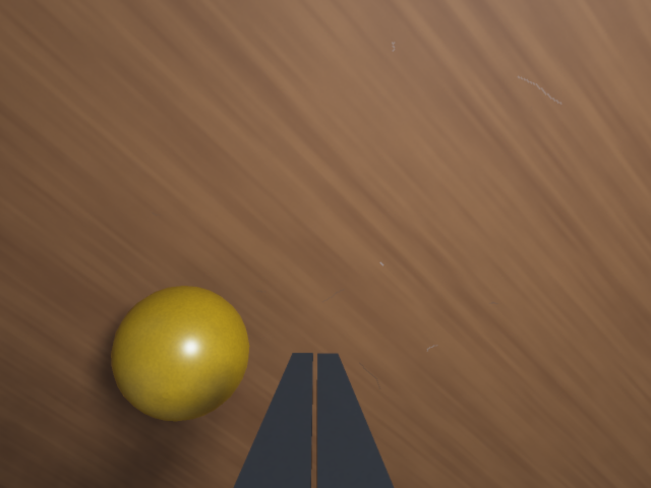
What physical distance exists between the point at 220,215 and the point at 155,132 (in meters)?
0.033

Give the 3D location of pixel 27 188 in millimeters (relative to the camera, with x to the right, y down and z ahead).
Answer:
(-97, -18, 154)

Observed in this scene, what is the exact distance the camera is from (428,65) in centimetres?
14.6

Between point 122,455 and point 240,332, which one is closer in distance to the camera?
point 240,332

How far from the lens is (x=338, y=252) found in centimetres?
16.8

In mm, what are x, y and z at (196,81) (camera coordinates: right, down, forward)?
(-39, -49, 145)

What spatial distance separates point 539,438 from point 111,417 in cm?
18.0

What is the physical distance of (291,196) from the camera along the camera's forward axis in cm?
16.0

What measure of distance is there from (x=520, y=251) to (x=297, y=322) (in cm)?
8.5

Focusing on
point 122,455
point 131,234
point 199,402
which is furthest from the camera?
point 122,455

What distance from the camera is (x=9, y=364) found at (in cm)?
17.8

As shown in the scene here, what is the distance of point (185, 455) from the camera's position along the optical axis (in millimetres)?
199

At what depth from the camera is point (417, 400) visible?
0.194 m

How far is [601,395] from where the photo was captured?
0.198 metres

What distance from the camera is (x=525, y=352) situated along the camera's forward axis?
18.8 cm

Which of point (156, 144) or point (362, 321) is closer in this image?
point (156, 144)

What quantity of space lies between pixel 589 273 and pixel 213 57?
0.152 meters
